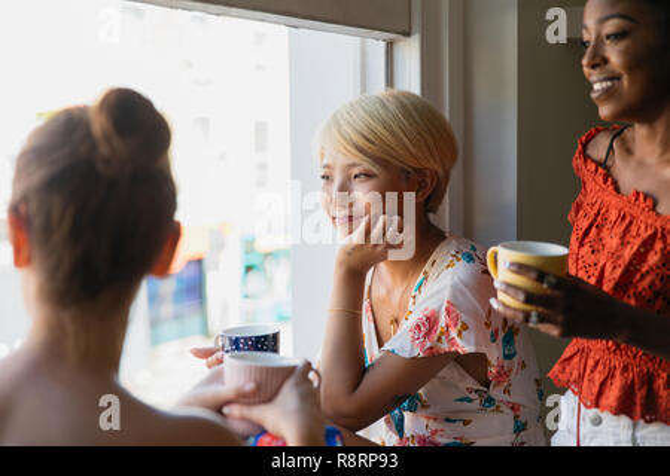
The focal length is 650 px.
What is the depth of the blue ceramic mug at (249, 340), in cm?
94.8
